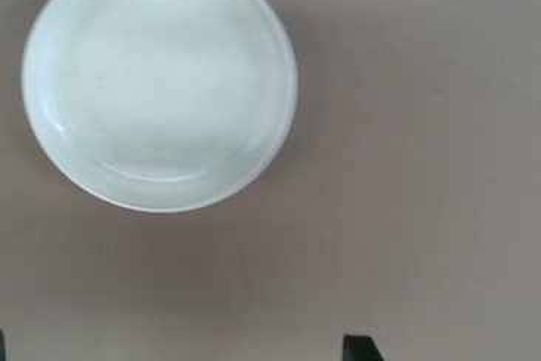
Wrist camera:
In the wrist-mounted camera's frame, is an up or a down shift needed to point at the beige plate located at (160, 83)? up
